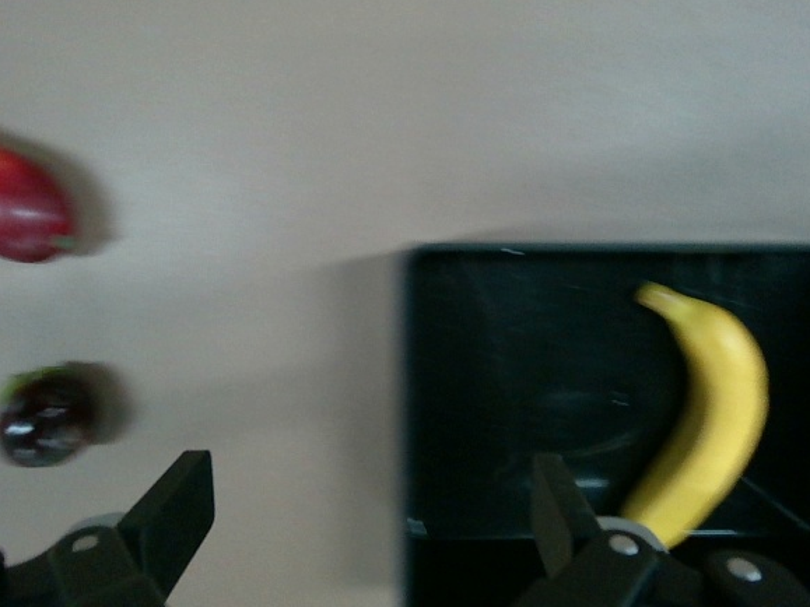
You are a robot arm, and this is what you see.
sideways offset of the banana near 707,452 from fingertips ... right by 21 centimetres
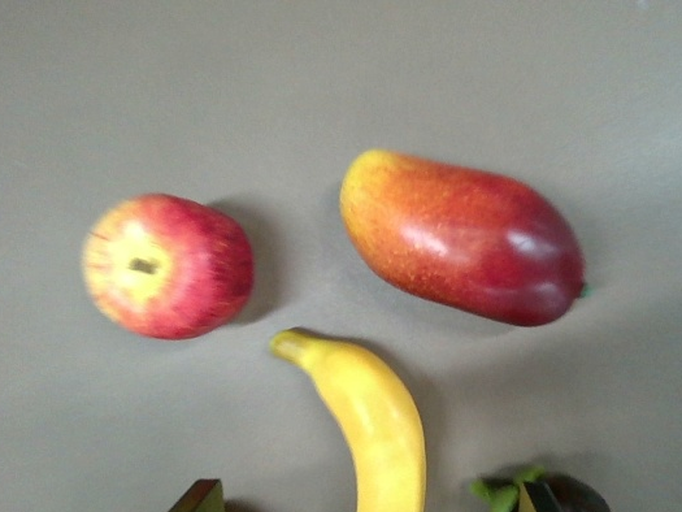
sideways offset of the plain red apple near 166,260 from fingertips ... left by 9 centimetres
